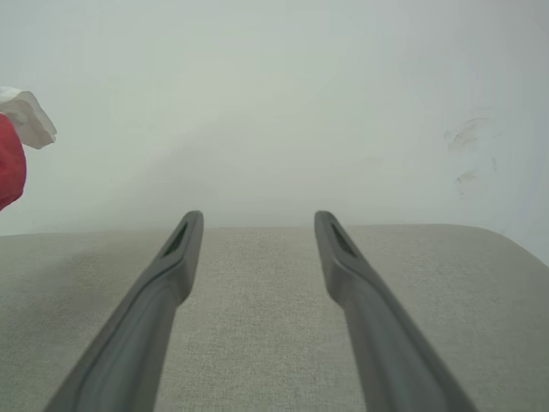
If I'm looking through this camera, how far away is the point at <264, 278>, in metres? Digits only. 0.369
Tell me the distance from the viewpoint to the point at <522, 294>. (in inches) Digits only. 13.3
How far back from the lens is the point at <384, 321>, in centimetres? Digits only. 6.5
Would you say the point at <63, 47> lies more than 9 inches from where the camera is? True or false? true
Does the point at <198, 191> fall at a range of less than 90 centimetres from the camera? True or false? true
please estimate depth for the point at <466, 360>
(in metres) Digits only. 0.264
